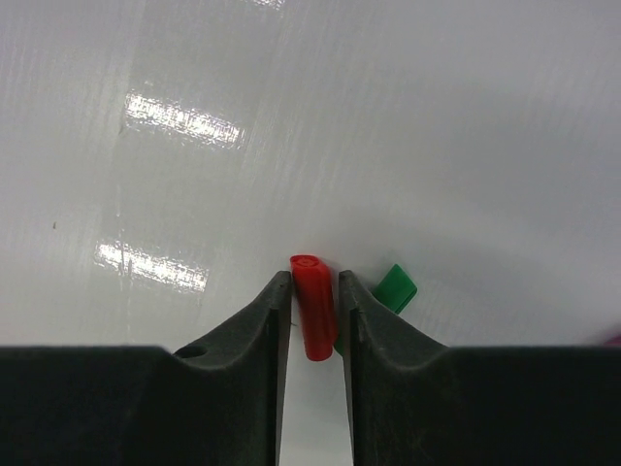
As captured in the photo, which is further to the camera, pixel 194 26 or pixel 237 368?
pixel 194 26

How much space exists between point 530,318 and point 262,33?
148 mm

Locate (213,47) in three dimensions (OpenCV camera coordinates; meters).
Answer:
(-0.036, -0.068, 0.134)

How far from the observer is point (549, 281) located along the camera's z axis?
0.481ft

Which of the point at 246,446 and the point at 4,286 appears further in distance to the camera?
the point at 4,286

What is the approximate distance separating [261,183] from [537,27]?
10.9 cm

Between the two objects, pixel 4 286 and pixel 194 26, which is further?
pixel 4 286

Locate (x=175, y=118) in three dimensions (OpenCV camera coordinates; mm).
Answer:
(-53, -44, 140)

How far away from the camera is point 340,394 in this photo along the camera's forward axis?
163 millimetres

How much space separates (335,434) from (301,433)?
0.049ft

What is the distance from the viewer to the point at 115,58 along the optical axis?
0.448 ft

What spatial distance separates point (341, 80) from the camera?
0.13 metres

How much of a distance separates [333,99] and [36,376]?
12.3cm

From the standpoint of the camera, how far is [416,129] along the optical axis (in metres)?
0.14

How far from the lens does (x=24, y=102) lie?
14.2 cm

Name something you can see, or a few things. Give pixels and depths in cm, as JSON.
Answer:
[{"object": "red cap", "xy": [313, 306], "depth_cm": 14.4}, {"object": "green cap", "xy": [396, 288], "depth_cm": 14.3}]

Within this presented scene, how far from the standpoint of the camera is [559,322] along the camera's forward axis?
0.15 meters

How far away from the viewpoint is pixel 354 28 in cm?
13.0
